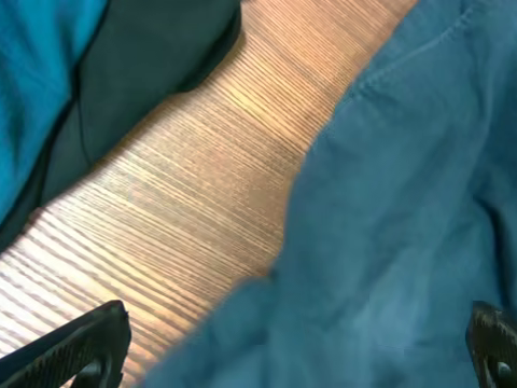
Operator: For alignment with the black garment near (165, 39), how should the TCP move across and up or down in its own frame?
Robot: The sideways and vertical offset from the gripper's axis to the black garment near (165, 39) is 2.9 inches to the left and 2.6 inches up.
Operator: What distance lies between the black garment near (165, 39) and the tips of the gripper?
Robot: The straight-line distance between the gripper tips and the black garment near (165, 39) is 6.7 inches.
